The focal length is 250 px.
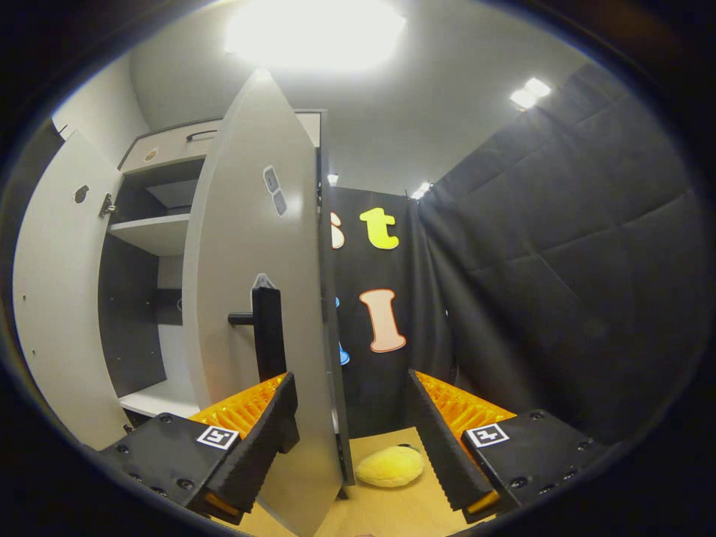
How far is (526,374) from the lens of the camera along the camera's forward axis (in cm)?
61.0

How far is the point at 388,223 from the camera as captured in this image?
1.22 m

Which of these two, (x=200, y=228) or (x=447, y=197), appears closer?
(x=200, y=228)

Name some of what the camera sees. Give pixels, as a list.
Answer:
- yellow plush fruit [388,466]

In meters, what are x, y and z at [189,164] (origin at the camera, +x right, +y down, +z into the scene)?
(-0.384, -0.278, 0.399)

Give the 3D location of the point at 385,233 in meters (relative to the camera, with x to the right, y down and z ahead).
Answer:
(0.137, -0.197, 1.184)

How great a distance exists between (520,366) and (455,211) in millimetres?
812

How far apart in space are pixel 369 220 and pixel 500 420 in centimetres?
116.9

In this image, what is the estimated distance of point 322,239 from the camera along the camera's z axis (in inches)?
15.01

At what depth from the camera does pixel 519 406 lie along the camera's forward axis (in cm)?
58.9

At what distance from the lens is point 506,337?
0.75 m

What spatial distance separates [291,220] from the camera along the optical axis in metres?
0.29

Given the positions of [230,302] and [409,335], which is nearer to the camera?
[230,302]

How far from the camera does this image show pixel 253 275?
0.20 metres

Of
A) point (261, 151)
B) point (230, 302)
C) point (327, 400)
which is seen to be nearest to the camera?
point (230, 302)

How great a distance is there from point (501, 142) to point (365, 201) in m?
0.78

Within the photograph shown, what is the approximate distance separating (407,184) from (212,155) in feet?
4.79

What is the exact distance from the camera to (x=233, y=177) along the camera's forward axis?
17.1 cm
